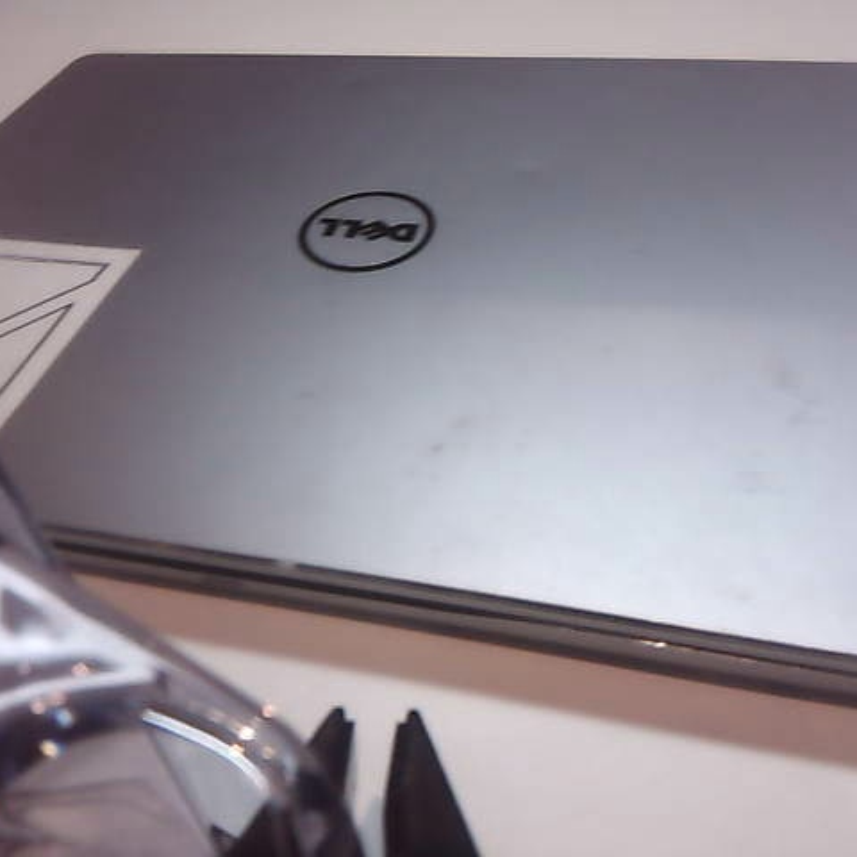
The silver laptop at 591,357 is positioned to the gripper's right.
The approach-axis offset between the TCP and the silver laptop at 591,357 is 11.2 centimeters.
